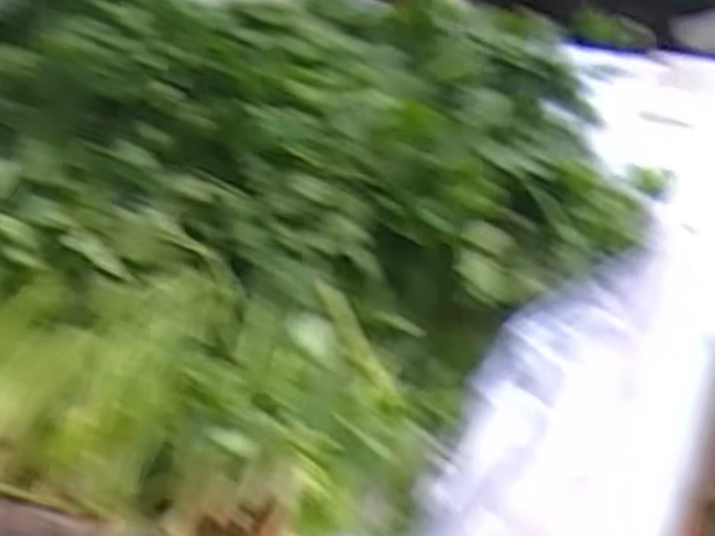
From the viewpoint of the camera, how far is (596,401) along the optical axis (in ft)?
1.284

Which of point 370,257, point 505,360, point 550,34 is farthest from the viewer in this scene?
point 550,34

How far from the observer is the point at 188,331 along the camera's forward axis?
45.3 cm

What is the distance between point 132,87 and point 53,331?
5.04 inches

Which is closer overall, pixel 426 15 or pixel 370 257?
pixel 370 257

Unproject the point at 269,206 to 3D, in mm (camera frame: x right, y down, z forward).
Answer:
(-41, -29, 471)

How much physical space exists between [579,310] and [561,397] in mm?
49

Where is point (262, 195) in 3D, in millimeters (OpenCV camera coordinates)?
(-45, -35, 474)

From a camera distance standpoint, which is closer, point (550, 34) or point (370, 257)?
point (370, 257)

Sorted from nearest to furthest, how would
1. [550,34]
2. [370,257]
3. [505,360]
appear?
[505,360] → [370,257] → [550,34]

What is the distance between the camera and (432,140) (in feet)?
1.499

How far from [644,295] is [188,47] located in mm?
265

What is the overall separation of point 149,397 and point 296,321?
69mm

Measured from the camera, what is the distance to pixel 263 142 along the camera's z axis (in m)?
0.476

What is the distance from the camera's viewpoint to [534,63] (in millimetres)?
483

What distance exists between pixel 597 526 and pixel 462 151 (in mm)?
180

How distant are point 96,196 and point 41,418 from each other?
0.369 feet

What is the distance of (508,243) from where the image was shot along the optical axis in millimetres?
454

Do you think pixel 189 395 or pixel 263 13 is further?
pixel 263 13

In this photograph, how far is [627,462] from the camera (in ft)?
1.360

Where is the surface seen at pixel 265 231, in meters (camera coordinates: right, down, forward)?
(-0.043, -0.017, 0.467)

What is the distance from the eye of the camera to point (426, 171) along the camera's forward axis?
18.05 inches

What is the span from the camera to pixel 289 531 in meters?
0.375
